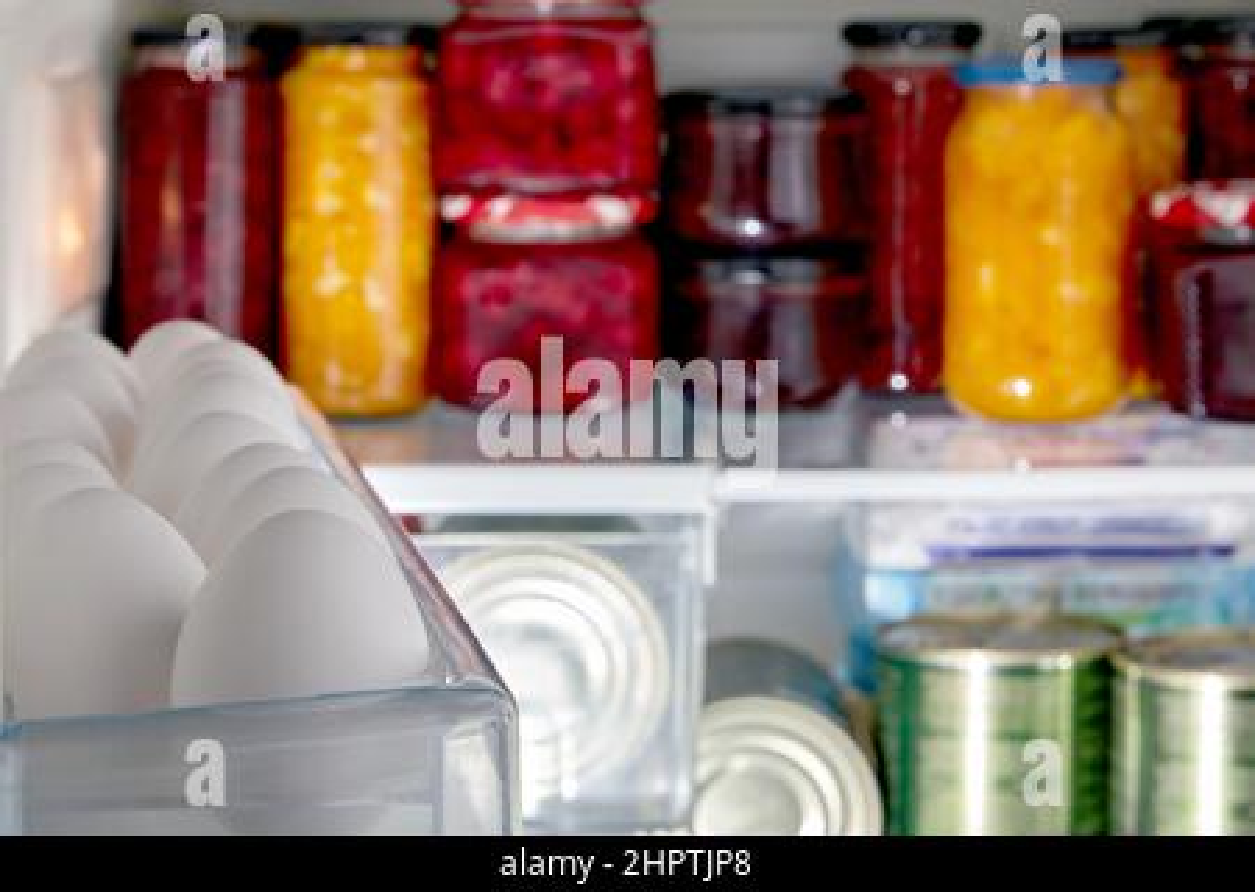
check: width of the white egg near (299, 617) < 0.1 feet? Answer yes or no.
No.

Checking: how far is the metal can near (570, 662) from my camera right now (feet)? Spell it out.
Five feet.

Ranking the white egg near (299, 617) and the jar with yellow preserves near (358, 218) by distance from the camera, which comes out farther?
The jar with yellow preserves.

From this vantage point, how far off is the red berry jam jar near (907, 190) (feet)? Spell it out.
Five feet.

